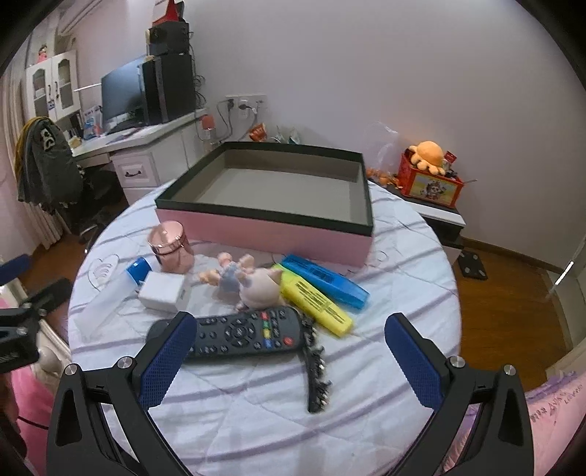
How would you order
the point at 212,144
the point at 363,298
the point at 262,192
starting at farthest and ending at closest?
the point at 212,144, the point at 262,192, the point at 363,298

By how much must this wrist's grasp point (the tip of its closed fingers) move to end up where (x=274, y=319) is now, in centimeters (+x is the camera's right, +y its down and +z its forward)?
(-1.4, 2.3, 6.2)

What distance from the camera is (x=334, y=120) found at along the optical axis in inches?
40.34

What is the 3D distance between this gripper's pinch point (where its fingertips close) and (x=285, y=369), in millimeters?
78

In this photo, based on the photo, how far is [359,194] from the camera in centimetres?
33.1

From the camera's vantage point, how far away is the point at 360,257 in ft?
0.82

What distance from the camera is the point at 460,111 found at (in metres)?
0.77

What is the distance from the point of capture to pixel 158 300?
19.9cm

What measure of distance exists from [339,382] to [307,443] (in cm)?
6.0

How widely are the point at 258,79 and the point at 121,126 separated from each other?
94.6 cm

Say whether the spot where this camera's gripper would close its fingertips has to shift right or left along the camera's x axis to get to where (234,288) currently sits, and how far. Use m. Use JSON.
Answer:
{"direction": "left", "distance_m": 0.054}

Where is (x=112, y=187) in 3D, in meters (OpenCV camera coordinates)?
(-1.174, -0.421, 1.123)

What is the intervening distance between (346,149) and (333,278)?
1.09 meters

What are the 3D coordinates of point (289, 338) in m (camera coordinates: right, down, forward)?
(0.000, 0.072, 0.178)

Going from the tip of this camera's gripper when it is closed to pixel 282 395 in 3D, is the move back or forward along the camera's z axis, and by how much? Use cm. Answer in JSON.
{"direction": "forward", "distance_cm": 2.6}

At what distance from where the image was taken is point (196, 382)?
0.16m

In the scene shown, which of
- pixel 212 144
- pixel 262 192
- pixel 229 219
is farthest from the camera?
pixel 212 144

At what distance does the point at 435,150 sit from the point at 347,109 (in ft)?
1.59

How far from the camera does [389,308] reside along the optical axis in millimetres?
216

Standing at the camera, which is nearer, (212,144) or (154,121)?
(154,121)

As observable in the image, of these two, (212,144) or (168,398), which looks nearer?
(168,398)

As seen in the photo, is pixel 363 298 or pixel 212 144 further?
pixel 212 144

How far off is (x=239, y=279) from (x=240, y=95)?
1.22 meters

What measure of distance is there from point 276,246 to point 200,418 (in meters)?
0.20

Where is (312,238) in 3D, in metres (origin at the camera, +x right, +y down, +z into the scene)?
(0.025, -0.014, 0.246)

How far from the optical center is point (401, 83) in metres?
0.79

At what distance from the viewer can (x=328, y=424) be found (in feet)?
0.45
